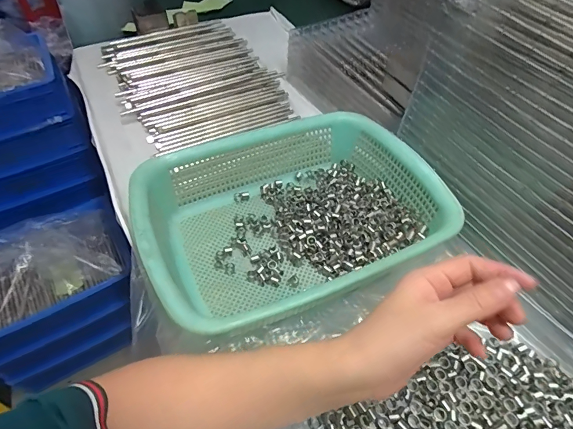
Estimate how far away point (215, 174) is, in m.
0.359
